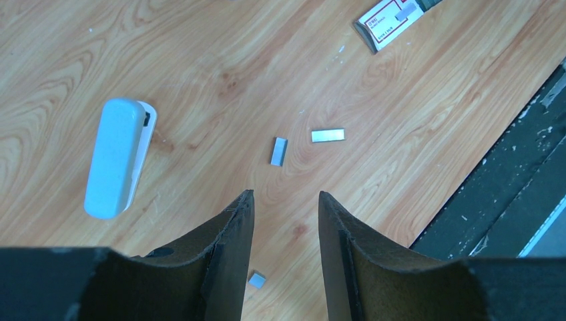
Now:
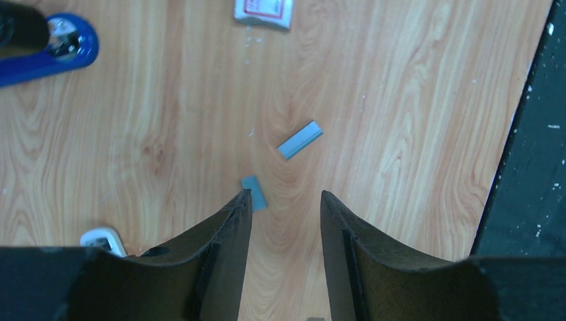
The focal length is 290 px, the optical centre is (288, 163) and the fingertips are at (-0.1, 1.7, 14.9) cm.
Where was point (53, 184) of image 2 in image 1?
[135, 50]
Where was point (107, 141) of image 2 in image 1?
[202, 51]
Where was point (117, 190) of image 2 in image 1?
[182, 87]
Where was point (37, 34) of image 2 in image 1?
out of view
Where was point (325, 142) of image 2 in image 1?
[342, 147]
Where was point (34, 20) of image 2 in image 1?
out of view
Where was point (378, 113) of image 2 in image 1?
[381, 149]
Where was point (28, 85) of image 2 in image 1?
out of view
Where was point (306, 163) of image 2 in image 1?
[323, 153]
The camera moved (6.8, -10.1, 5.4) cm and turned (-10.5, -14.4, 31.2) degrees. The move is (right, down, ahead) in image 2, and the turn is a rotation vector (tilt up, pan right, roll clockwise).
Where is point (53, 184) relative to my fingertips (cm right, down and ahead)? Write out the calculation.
In image 1: (135, 50)
Lens distortion: small
With the camera's turn undone = (135, 50) rotated by (10.5, 14.4, -31.2) degrees = (163, 79)
Shift in x = 163 - 53 = 110 px
Pixels from centre = 163 - 288 = -125 px
Depth = (focal length × move right - pixels from centre × move ahead) / shift = (290 × 6.8 - (-125) × 5.4) / 110 = (1972 - (-675)) / 110 = 2647 / 110 = 24.1 cm
Right of the camera ≈ -19.9 cm
Down from the camera ≈ 1.8 cm
Offset = (right, down, depth) - fingertips = (-19.9, 1.8, 24.1) - (-0.1, 1.7, 14.9) = (-19.8, 0.1, 9.2) cm
Would the fingertips close on that exact spot? no
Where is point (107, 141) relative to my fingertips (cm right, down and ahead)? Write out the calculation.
In image 1: (202, 51)
Lens distortion: small
With the camera's turn undone = (202, 51) rotated by (10.5, 14.4, -31.2) degrees = (211, 41)
Shift in x = 211 - 107 = 104 px
Pixels from centre = 211 - 288 = -77 px
Depth = (focal length × move right - pixels from centre × move ahead) / shift = (290 × 6.8 - (-77) × 5.4) / 104 = (1972 - (-415.8)) / 104 = 2387.8 / 104 = 23.0 cm
Right of the camera ≈ -14.5 cm
Down from the camera ≈ -1.7 cm
Offset = (right, down, depth) - fingertips = (-14.5, -1.7, 23.0) - (-0.1, 1.7, 14.9) = (-14.4, -3.4, 8.1) cm
Would the fingertips close on that exact spot? no
